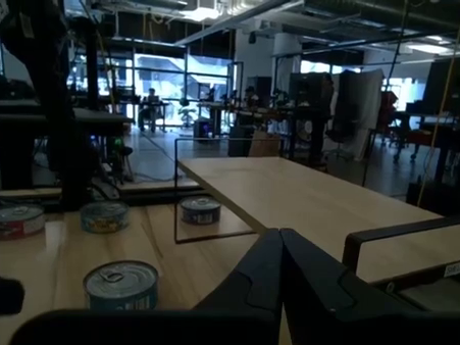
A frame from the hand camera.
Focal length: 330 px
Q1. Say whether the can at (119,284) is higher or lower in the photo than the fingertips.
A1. lower

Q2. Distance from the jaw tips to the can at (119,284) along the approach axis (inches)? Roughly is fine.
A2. 9 in

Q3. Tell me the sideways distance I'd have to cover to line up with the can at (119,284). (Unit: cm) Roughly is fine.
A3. 16 cm to the left

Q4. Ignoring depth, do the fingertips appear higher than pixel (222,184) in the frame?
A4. no

